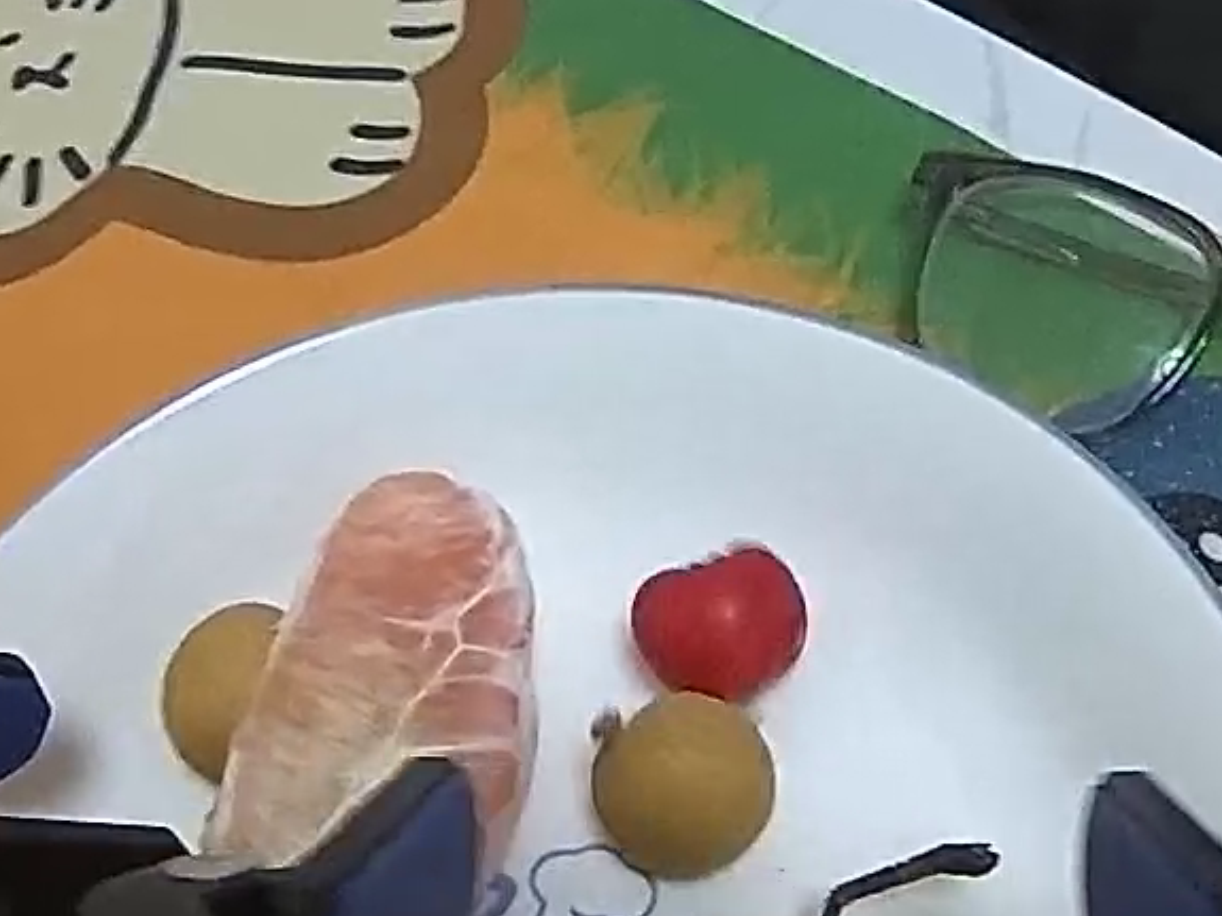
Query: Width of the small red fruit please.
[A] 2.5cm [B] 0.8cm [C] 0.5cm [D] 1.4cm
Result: [A]
